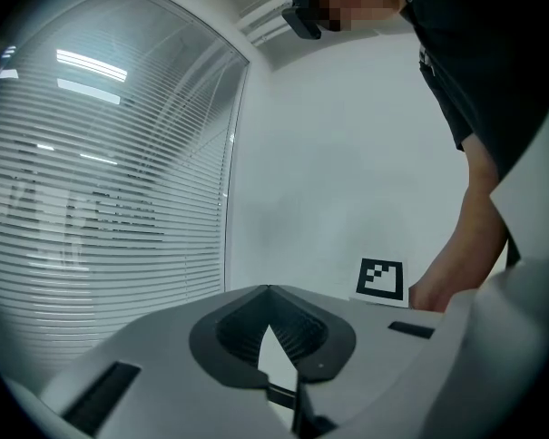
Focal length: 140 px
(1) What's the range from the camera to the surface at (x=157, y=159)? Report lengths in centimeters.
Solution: 35.5 centimeters
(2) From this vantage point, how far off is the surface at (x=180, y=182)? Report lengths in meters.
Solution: 0.431 meters
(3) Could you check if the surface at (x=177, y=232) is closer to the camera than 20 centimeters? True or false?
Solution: false
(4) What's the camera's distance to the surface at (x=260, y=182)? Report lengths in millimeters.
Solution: 726 millimeters
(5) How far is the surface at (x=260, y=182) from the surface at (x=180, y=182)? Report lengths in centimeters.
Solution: 40.6 centimeters
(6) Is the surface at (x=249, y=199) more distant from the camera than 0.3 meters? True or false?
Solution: true
